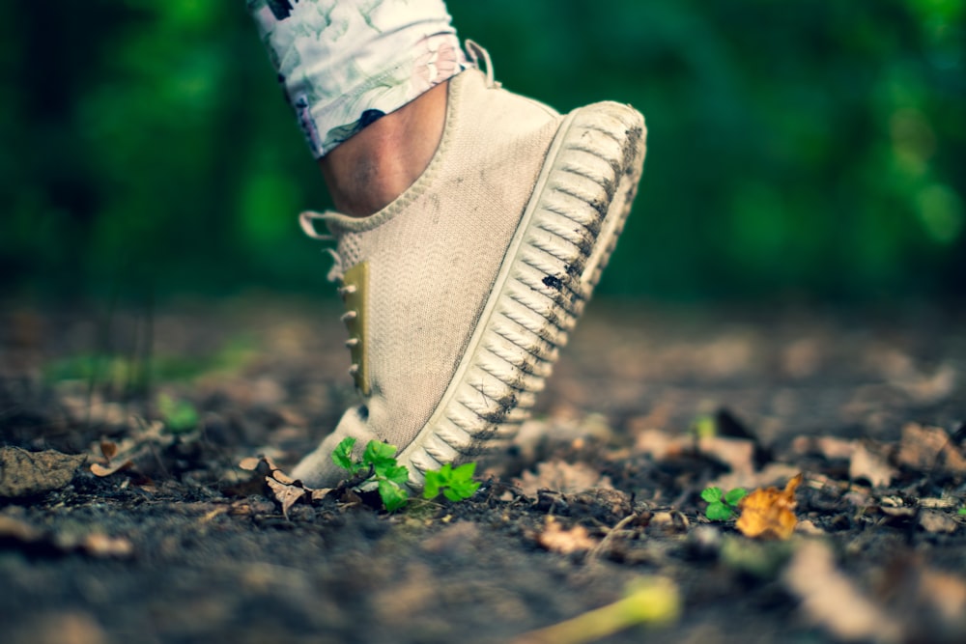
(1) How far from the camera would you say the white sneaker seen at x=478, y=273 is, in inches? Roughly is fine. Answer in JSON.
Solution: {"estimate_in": 22}
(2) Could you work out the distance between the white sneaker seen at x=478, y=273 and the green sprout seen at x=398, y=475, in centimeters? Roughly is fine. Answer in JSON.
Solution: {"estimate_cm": 11}
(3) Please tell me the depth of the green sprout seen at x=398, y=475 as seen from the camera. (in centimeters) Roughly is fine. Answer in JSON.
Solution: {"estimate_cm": 52}
